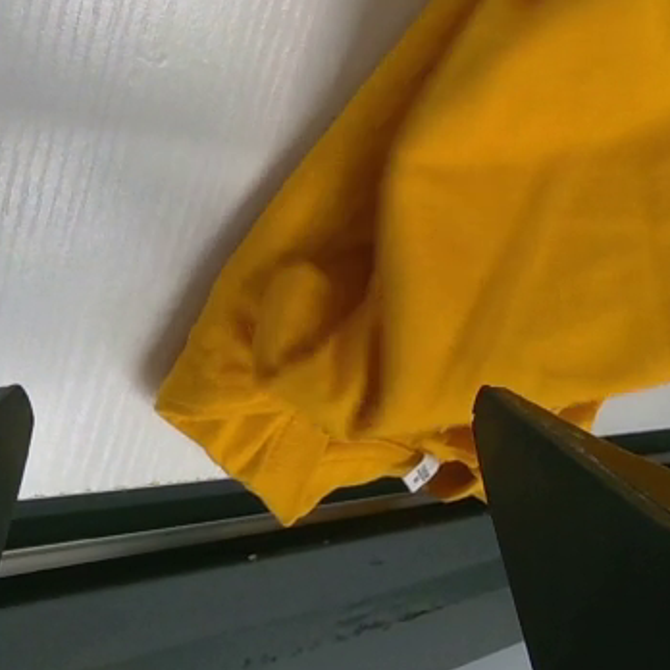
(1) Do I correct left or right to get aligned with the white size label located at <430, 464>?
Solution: right
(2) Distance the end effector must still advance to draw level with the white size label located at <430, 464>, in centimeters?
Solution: 4.5
